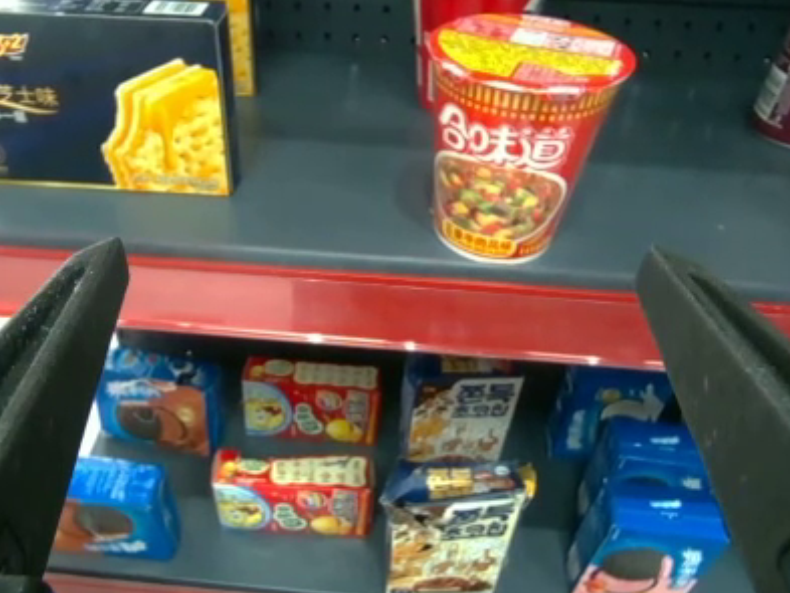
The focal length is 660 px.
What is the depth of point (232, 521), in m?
0.629
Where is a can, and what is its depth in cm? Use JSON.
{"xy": [533, 71], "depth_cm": 28.1}
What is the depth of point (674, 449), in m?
0.577
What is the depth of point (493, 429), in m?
0.645
